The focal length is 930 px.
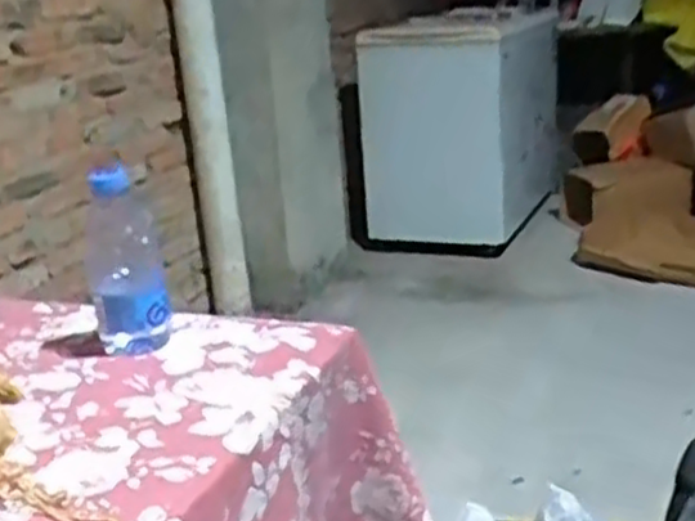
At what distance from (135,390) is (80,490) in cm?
14.5

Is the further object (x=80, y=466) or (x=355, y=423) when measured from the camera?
(x=355, y=423)

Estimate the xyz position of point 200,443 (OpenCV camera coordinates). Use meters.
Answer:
(-0.106, 0.131, 0.669)

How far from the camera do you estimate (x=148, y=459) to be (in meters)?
0.66

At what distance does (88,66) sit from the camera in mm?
2271

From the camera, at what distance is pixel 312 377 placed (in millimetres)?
766

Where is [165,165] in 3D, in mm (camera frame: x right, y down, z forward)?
(-511, -267, 2618)

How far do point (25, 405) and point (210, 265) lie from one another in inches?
84.48

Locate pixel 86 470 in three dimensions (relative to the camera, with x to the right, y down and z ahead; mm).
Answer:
(-181, 146, 647)

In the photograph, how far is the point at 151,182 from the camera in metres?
2.58

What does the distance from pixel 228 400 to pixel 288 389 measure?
4.9cm

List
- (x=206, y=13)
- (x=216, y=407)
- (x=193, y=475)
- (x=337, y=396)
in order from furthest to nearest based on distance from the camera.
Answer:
(x=206, y=13)
(x=337, y=396)
(x=216, y=407)
(x=193, y=475)

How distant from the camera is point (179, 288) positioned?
2.83m

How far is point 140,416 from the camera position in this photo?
722 mm

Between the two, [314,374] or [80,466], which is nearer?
[80,466]

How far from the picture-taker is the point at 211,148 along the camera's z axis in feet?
9.51

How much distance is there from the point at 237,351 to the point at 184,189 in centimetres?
196.5

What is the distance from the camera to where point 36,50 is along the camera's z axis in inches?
83.74

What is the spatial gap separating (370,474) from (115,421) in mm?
263

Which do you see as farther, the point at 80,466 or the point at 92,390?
the point at 92,390

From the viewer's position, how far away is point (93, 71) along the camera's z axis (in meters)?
2.29

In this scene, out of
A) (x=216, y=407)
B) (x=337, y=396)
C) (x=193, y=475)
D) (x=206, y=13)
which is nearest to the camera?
(x=193, y=475)

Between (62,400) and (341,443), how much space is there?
25.0cm
